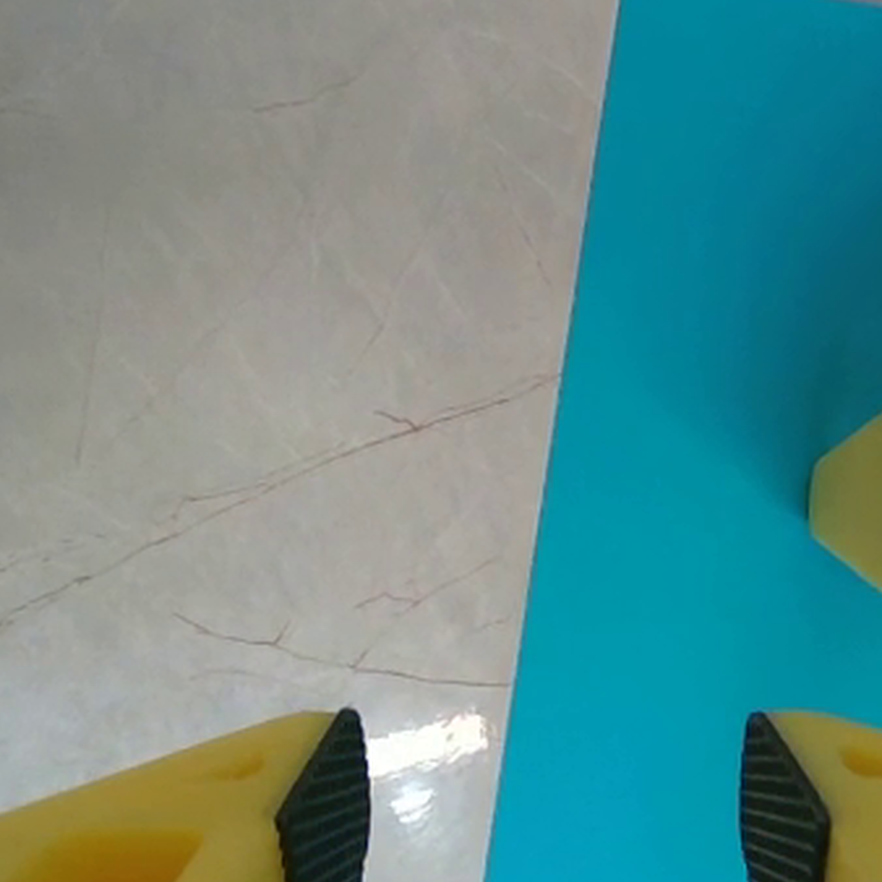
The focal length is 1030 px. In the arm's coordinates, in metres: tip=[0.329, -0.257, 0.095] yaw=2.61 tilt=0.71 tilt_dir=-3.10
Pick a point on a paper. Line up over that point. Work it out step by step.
Paper: pixel (794, 136)
Spot straight below the gripper: (252, 576)
Error right in the image ≈ 0.112 m
Error up in the image ≈ 0.073 m
Image right, in the arm's axes = (cos(yaw), sin(yaw)) = (cos(2.61), sin(2.61)) = (-0.862, 0.507)
Image up, in the arm's axes = (-sin(yaw), cos(yaw)) = (-0.507, -0.862)
Move = error right × image right + error up × image up = 0.112 × (-0.862, 0.507) + 0.073 × (-0.507, -0.862) = (-0.134, -0.006) m
Goal = tip + move = (0.329, -0.257) + (-0.134, -0.006) = (0.195, -0.263) m
Length of the move = √((-0.134)² + (-0.006)²) = 0.134 m
Lined up already (within 0.02 m)? 0.134 ≥ 0.02, so no
